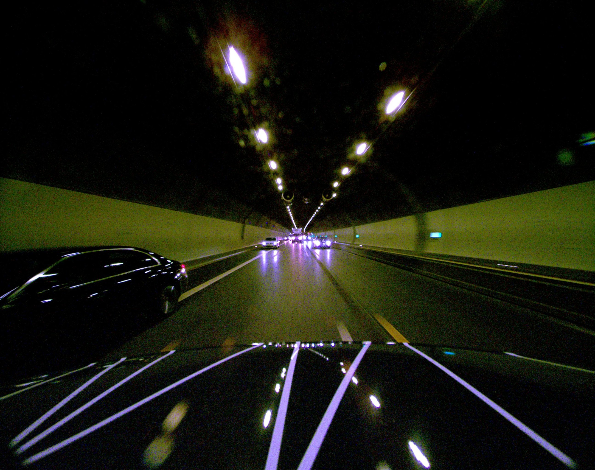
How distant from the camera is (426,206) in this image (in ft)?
49.9

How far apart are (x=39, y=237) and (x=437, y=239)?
18906mm

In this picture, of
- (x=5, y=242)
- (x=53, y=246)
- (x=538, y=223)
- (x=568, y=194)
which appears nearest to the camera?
(x=5, y=242)

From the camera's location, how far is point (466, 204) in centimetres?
1179

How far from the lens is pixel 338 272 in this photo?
9152 mm

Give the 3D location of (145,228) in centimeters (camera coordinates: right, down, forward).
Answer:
(-707, -41, 967)

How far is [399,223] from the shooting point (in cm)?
2013

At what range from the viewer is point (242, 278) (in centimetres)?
829

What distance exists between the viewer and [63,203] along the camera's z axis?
6200mm

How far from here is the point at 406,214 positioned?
1824 cm

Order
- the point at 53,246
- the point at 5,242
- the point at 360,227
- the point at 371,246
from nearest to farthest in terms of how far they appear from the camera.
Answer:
1. the point at 5,242
2. the point at 53,246
3. the point at 371,246
4. the point at 360,227

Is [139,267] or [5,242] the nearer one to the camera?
[139,267]

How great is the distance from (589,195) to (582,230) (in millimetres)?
1172

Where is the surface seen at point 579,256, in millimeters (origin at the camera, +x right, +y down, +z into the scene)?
(9613, 657, 7160)

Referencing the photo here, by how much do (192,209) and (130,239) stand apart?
4.82 meters

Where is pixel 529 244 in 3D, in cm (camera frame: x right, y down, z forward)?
(974, 30, 881)

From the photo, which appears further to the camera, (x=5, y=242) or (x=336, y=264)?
(x=336, y=264)

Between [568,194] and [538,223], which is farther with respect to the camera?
[538,223]

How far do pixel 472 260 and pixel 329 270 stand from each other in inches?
306

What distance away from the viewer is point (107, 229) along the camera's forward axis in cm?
774

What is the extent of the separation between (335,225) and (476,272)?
4452cm

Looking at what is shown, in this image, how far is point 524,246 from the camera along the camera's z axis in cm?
895

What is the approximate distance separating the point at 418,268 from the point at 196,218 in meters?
13.1
